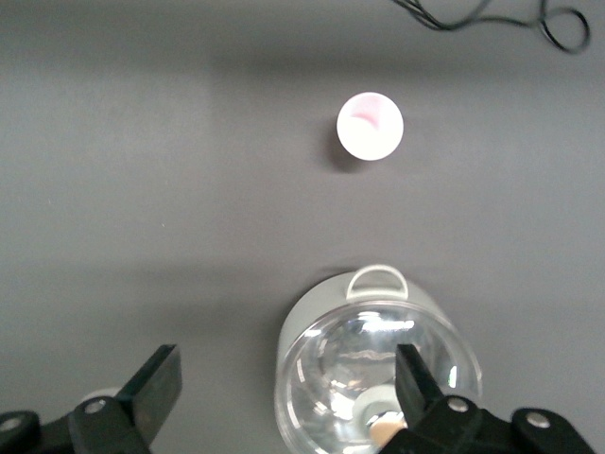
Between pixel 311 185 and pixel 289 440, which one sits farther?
pixel 311 185

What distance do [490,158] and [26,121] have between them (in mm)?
649

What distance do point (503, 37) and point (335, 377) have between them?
53.0cm

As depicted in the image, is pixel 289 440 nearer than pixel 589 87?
Yes

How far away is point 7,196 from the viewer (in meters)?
0.516

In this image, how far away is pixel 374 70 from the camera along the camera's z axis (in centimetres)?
49.8

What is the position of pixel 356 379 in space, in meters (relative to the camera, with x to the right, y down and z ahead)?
(0.076, 0.222, 0.535)

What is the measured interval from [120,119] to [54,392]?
16.94 inches

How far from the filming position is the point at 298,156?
513 millimetres

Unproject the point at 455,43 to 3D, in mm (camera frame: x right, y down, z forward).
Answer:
(204, -252, 493)

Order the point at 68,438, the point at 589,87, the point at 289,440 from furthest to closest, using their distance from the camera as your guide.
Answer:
1. the point at 589,87
2. the point at 289,440
3. the point at 68,438

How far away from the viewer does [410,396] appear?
125mm

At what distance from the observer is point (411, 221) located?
1.734 ft

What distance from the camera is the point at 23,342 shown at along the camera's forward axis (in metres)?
0.549

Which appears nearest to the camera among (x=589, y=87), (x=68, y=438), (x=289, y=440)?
(x=68, y=438)

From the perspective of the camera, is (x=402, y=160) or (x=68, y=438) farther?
(x=402, y=160)

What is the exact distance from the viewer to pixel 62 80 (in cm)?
49.4

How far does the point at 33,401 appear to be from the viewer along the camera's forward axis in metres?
0.564

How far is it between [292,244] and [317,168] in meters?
0.114

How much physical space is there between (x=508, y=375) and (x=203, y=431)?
487 mm

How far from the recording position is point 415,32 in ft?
1.611

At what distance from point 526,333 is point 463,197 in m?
0.236

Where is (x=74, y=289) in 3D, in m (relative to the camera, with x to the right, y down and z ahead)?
(-0.343, 0.091, 0.538)
